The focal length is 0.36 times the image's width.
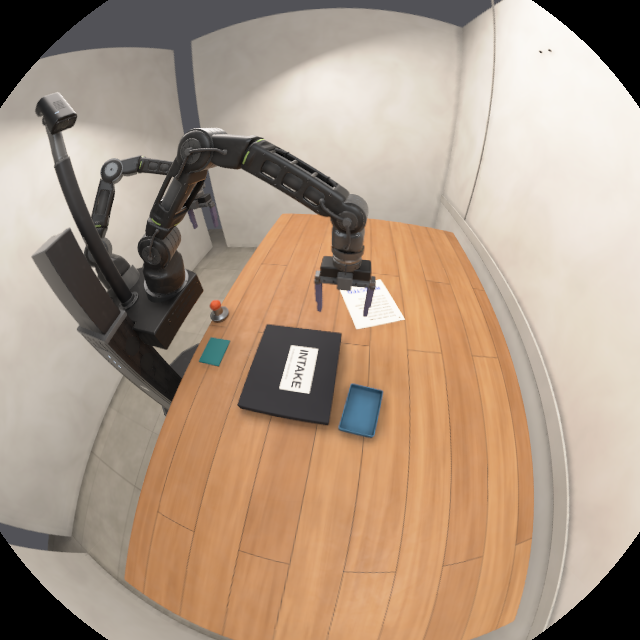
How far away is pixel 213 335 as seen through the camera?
2.391ft

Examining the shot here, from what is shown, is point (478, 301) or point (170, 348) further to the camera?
point (170, 348)

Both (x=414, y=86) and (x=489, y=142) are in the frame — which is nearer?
(x=489, y=142)

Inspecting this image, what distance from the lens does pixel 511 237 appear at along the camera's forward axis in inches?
31.09

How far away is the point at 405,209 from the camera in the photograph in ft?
6.124

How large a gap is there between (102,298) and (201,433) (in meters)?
0.457

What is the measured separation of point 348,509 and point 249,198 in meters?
2.428

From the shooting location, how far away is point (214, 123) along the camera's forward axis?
55.49 inches

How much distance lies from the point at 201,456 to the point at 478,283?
4.101ft

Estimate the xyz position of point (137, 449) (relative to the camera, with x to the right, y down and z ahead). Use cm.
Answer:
(-121.2, 86.0, 102.4)

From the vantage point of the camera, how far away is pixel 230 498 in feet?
1.327

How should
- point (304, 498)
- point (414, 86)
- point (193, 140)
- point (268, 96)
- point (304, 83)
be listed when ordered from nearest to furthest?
point (193, 140) → point (304, 498) → point (414, 86) → point (304, 83) → point (268, 96)

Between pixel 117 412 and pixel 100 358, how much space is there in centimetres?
42.5

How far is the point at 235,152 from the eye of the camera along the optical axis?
0.319 meters

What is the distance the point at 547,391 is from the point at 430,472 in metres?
0.541

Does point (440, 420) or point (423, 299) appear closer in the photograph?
point (440, 420)

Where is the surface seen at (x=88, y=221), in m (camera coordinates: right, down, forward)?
(-0.639, -0.272, 0.364)

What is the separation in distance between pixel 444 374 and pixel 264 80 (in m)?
2.314

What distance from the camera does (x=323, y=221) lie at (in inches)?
49.82

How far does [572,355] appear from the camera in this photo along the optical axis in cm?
41.6

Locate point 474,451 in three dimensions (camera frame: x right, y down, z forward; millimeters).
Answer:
(415, 353, 453)

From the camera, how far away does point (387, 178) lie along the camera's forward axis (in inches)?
66.22

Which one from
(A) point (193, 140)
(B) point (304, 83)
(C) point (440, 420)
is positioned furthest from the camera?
(B) point (304, 83)
